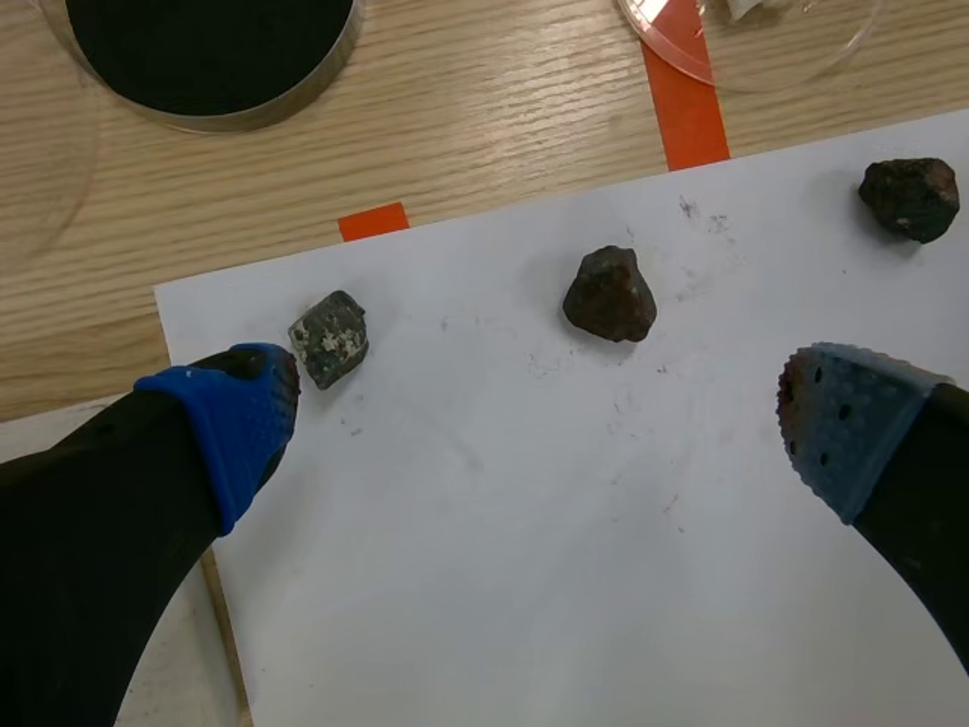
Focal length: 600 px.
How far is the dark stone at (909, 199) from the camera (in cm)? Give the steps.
Actual span: about 2.4 cm
Opposite edges: (909, 159), (909, 238)
Span in the image = 238 - 159 = 79 px
Distance = focal length * actual span / span in the image = 600 * 2.4 / 79 = 18.2 cm
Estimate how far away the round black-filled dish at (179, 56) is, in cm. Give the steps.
Actual span: about 7.2 cm
Opposite edges: (90, 63), (342, 63)
Span in the image = 342 - 90 = 252 px
Distance = focal length * actual span / span in the image = 600 * 7.2 / 252 = 17.1 cm
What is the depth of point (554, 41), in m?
0.182
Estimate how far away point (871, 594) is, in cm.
18.6
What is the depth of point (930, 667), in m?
0.187
